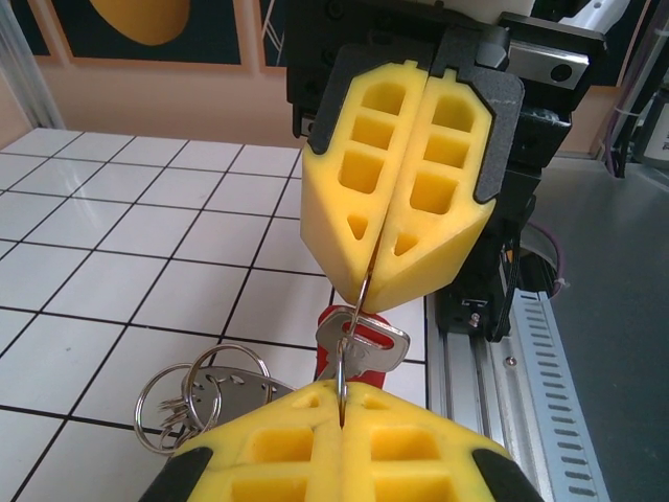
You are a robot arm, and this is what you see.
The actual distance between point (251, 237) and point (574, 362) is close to 37.7 cm.
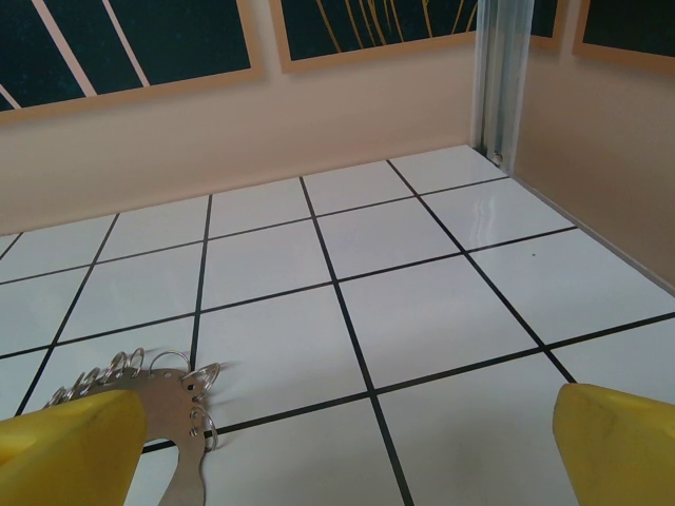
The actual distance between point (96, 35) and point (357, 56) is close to 25.7 cm.
